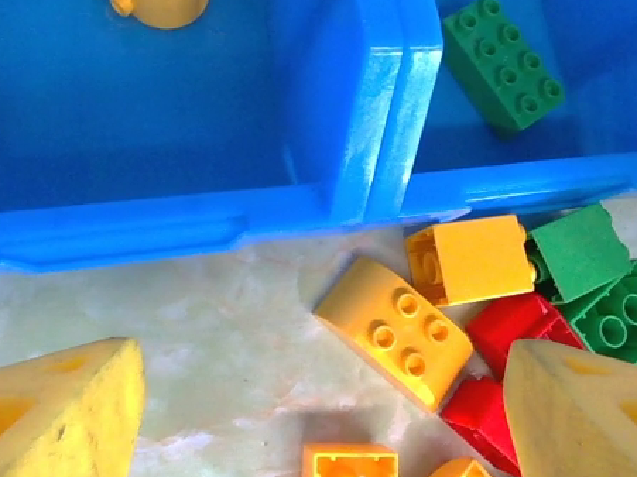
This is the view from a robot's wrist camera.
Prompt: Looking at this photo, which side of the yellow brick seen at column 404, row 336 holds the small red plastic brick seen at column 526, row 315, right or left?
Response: Right

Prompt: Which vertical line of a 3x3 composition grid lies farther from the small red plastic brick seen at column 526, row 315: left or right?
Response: Left

